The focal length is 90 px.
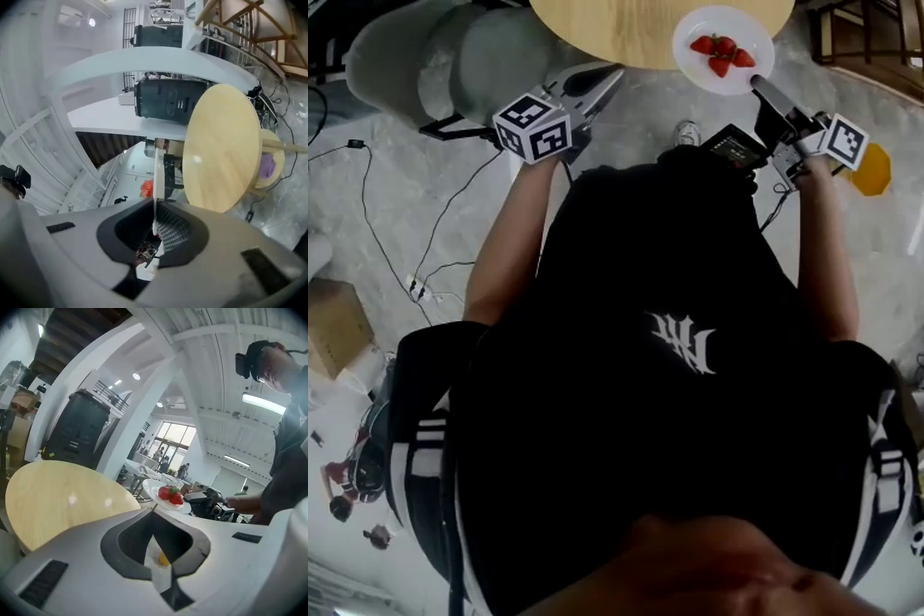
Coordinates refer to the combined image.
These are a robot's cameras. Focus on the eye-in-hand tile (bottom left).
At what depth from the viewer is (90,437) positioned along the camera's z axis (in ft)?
3.095

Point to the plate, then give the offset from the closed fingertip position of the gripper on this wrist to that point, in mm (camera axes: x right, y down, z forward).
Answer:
(152, 489), offset (-12, 23, 133)

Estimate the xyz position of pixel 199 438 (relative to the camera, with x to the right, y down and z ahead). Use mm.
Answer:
(1808, -915, 3286)

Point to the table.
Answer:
[58,500]

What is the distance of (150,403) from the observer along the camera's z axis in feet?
3.191

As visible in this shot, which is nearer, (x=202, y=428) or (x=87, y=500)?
(x=87, y=500)

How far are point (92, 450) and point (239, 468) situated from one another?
18.512ft

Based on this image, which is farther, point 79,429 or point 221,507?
point 79,429

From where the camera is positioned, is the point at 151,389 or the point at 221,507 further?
the point at 151,389

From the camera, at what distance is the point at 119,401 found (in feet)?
17.379

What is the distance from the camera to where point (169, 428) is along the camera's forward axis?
5274 millimetres

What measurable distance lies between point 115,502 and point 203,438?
381.0cm

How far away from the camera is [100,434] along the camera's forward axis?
1.051m

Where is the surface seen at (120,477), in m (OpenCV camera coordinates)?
(-0.571, 0.263, 1.490)

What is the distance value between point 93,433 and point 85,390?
502 mm

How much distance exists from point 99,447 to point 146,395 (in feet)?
3.404

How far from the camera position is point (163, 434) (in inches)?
211.99

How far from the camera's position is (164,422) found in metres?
5.506

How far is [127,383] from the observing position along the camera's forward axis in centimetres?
434.2
